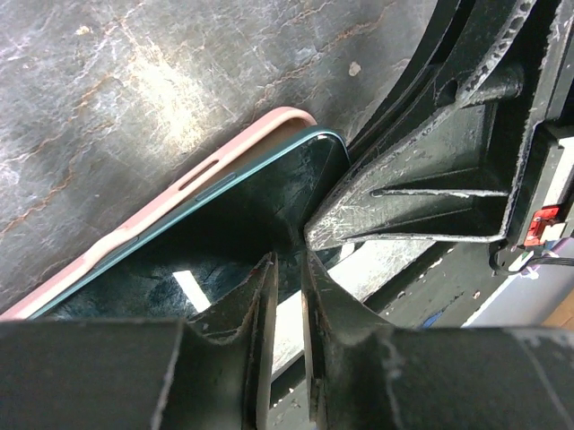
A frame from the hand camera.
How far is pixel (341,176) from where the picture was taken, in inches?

5.8

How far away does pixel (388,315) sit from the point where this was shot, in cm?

26.7

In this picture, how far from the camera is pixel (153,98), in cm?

12.3

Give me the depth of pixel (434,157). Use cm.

12.5

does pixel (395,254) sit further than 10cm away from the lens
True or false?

true

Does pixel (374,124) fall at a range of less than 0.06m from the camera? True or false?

false

